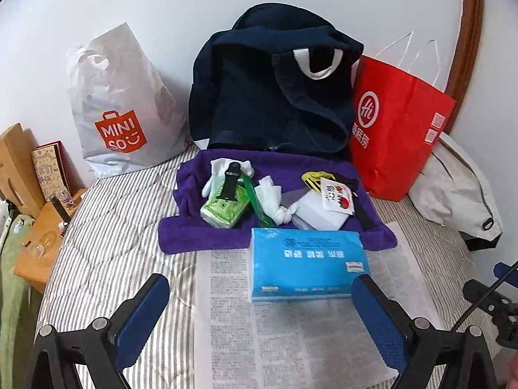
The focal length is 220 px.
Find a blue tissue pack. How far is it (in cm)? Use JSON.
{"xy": [295, 264], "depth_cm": 25.8}
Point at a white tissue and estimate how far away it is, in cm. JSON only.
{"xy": [268, 195], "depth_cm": 35.3}
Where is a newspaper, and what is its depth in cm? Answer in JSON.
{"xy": [277, 354], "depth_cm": 23.1}
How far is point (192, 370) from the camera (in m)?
0.205
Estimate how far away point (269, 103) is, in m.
0.462
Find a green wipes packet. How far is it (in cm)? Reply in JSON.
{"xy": [220, 213], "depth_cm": 32.9}
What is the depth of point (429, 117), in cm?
29.7
